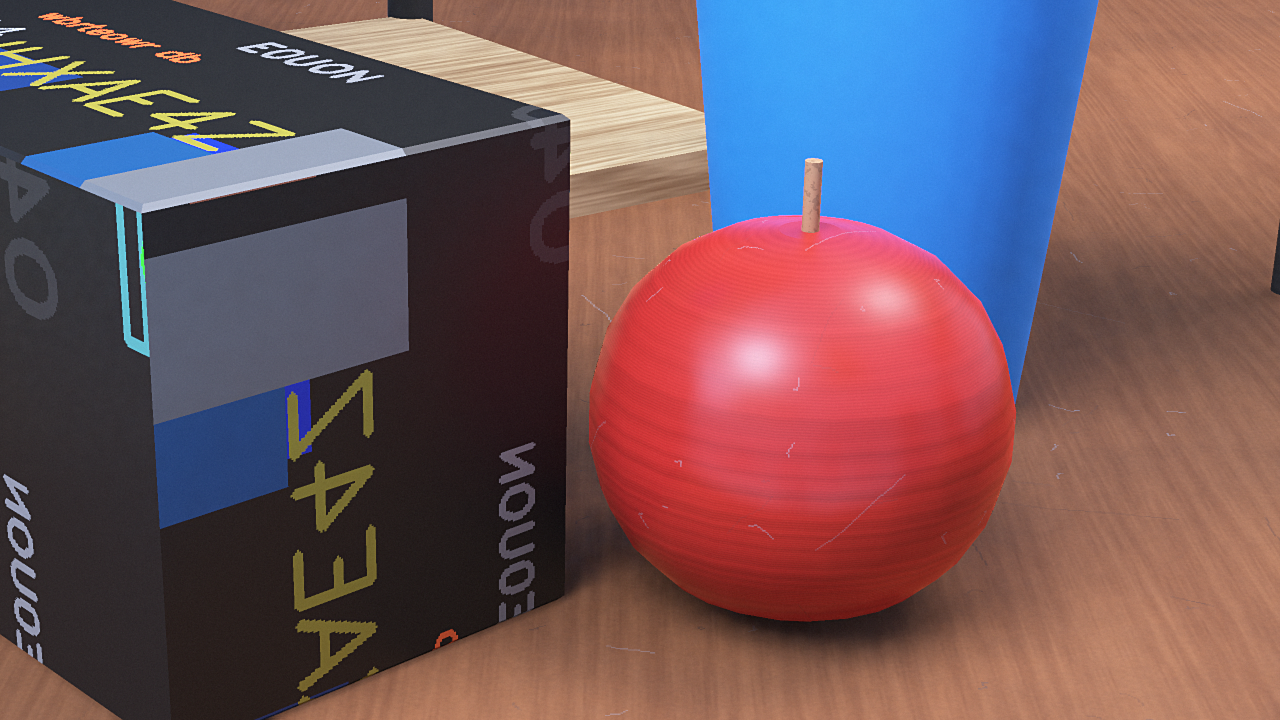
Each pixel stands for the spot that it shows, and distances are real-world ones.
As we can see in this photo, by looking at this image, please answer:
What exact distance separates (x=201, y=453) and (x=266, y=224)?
29mm

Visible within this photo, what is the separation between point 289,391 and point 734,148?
0.391 ft

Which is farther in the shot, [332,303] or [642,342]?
[642,342]

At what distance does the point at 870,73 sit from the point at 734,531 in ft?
0.301

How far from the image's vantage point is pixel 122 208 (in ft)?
0.850

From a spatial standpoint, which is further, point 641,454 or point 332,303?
point 641,454

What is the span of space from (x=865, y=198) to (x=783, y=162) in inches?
0.59

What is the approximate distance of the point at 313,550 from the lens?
0.949 ft

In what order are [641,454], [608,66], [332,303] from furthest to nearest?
[608,66] > [641,454] > [332,303]

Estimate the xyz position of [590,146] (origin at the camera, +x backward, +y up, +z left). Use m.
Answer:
(-0.524, 0.051, 0.012)

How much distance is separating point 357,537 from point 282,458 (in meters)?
0.019

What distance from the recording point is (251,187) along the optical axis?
26.6 centimetres

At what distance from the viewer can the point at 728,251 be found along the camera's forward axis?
307 mm

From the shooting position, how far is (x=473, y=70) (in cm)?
59.3

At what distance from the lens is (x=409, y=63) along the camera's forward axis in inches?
23.59

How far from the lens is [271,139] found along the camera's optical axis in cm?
28.5

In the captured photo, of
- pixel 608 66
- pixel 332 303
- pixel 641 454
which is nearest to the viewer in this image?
pixel 332 303

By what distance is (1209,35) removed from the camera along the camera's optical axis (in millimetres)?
705

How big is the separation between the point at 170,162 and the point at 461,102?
0.047 m

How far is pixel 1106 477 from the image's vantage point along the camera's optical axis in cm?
37.4

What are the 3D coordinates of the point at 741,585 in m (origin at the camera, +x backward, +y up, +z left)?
(-0.303, -0.031, -0.014)

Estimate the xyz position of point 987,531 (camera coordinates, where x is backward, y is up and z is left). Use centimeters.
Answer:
(-35.3, -2.7, -5.6)
